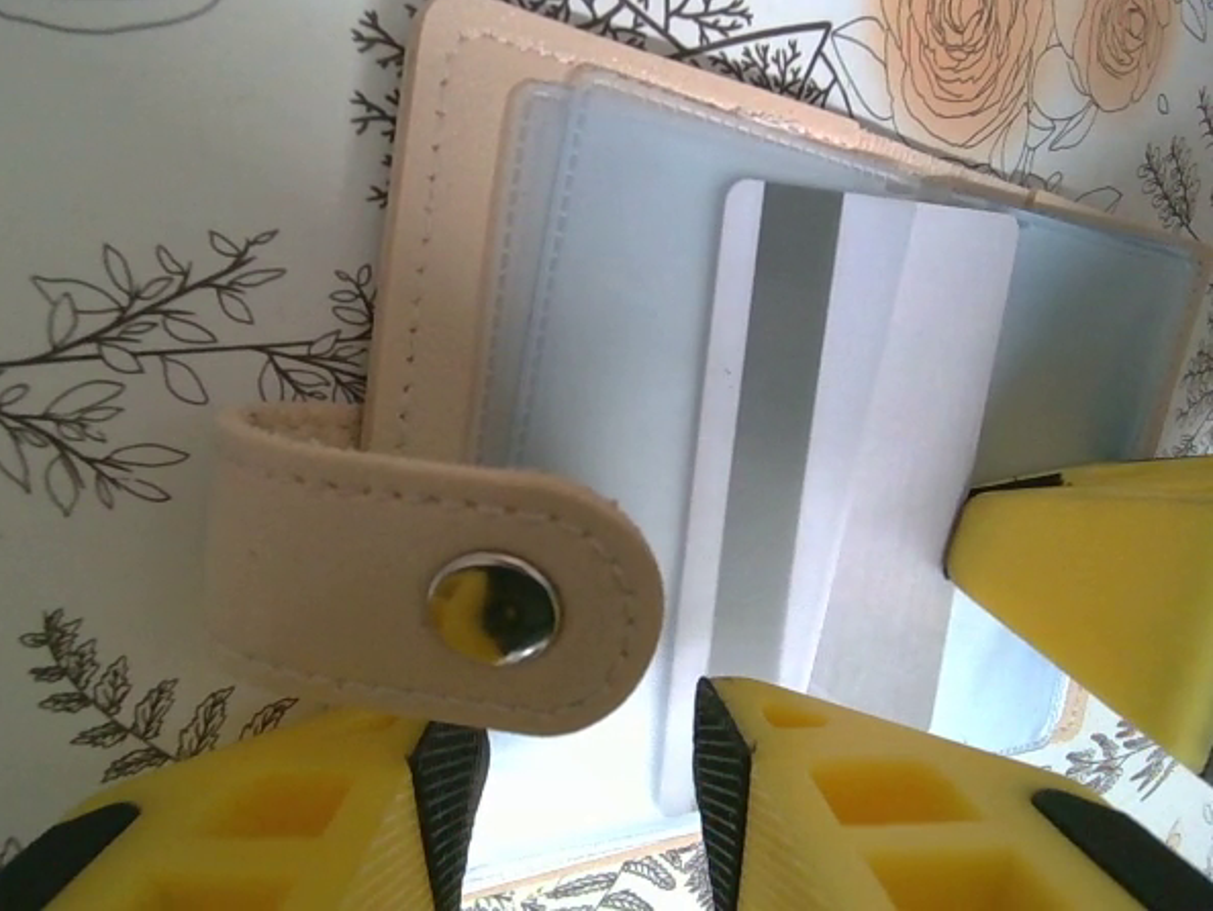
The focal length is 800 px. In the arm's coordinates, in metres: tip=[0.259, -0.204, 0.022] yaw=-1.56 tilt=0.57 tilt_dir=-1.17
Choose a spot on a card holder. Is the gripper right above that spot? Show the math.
Card holder: pixel (591, 278)
Going straight down, the gripper lands at: (541, 674)
Gap right in the picture ≈ 0.005 m
Gap up in the picture ≈ 0.050 m
Picture right, in the arm's axes = (cos(yaw), sin(yaw)) = (cos(-1.56), sin(-1.56)) = (0.011, -1.000)
Picture up, in the arm's axes = (-sin(yaw), cos(yaw)) = (1.000, 0.011)
Move = gap right × picture right + gap up × picture up = 0.005 × (0.011, -1.000) + 0.050 × (1.000, 0.011) = (0.050, -0.004) m
Goal = tip + move = (0.259, -0.204) + (0.050, -0.004) = (0.309, -0.208) m
Length of the move = √(0.050² + (-0.004)²) = 0.050 m
Lined up (within 0.02 m)? 0.050 ≥ 0.02, so no
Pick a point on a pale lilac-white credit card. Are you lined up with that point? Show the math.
Pale lilac-white credit card: pixel (897, 442)
Going straight down, the gripper lands at: (541, 674)
Gap right in the picture ≈ 0.058 m
Gap up in the picture ≈ 0.023 m
Picture right, in the arm's axes = (cos(yaw), sin(yaw)) = (cos(-1.56), sin(-1.56)) = (0.011, -1.000)
Picture up, in the arm's axes = (-sin(yaw), cos(yaw)) = (1.000, 0.011)
Move = gap right × picture right + gap up × picture up = 0.058 × (0.011, -1.000) + 0.023 × (1.000, 0.011) = (0.024, -0.058) m
Goal = tip + move = (0.259, -0.204) + (0.024, -0.058) = (0.283, -0.262) m
Length of the move = √(0.024² + (-0.058)²) = 0.063 m
Lined up (within 0.02 m)? 0.063 ≥ 0.02, so no
